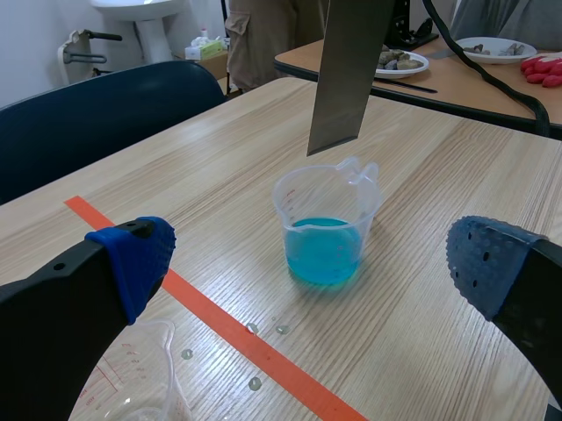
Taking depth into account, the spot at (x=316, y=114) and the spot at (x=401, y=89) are 57.0 cm apart.
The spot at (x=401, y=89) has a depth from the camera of 69.2 cm.
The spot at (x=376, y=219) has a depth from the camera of 40.4 cm.
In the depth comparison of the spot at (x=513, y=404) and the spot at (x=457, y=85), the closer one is the spot at (x=513, y=404).
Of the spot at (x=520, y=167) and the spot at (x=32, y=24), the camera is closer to the spot at (x=520, y=167).
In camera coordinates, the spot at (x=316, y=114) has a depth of 20.5 cm.
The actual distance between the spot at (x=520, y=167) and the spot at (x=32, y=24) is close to 251.5 cm.
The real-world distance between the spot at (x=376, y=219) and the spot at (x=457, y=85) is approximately 47.0 cm.
